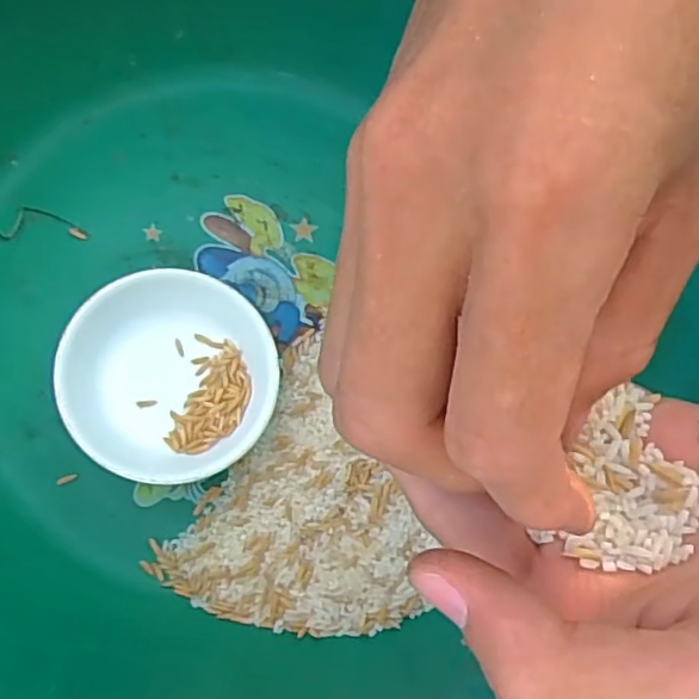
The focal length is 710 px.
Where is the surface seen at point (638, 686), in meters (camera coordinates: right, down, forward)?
(0.048, 0.056, 0.117)

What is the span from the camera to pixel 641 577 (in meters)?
0.15

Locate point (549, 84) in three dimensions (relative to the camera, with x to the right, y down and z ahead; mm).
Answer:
(29, -38, 101)

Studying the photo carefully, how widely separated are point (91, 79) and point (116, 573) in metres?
0.22

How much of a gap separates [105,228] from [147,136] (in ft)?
0.16

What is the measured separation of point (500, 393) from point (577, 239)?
0.03 m

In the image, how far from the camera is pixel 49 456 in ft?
0.97

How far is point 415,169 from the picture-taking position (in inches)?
4.34

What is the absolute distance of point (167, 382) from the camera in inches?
12.13

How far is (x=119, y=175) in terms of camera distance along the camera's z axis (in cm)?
32.2

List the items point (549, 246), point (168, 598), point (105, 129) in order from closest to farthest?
point (549, 246)
point (168, 598)
point (105, 129)

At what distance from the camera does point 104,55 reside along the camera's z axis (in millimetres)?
315

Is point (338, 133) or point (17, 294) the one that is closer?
point (17, 294)

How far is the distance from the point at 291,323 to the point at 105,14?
0.506 ft

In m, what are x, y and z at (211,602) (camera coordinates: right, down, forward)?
(-0.057, 0.105, 0.293)

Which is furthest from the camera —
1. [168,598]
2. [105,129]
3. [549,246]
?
[105,129]

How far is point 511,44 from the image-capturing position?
0.11 metres

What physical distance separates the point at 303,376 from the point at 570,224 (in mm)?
230

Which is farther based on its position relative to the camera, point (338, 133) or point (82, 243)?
point (338, 133)

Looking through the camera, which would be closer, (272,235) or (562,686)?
(562,686)

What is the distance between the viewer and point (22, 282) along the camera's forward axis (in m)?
0.31

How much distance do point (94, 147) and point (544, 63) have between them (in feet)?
0.87

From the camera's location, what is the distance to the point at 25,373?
302 mm
